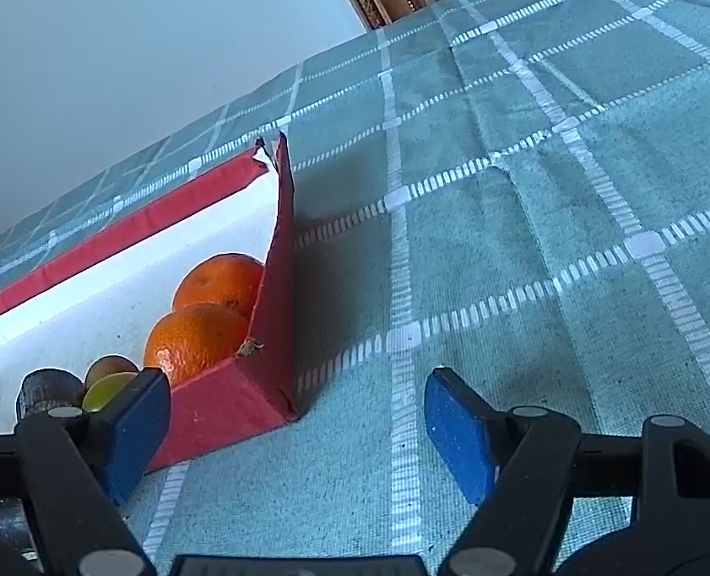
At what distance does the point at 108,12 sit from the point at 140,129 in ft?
0.603

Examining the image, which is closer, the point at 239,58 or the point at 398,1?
the point at 398,1

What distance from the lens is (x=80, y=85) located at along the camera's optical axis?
83.3 centimetres

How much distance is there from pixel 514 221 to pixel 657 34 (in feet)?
0.570

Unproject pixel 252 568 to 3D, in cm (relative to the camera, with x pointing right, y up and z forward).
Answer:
(-1.0, -2.8, 5.8)

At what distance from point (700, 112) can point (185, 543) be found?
0.260 m

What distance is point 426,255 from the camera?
0.254 meters

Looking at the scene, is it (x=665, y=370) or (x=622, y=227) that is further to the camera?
(x=622, y=227)

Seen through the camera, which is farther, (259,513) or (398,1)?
(398,1)

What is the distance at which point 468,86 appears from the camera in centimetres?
37.7

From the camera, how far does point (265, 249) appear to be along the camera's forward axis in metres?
0.325

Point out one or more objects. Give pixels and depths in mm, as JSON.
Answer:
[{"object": "green checked tablecloth", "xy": [643, 217], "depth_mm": 207}]

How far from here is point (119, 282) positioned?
38.0cm

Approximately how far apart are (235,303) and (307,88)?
14.11 inches

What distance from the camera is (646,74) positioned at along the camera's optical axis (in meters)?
0.283

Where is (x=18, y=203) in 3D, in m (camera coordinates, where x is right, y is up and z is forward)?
(-0.529, 0.126, 0.893)

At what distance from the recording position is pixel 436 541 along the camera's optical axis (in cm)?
14.8

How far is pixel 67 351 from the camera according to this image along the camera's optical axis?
341 millimetres
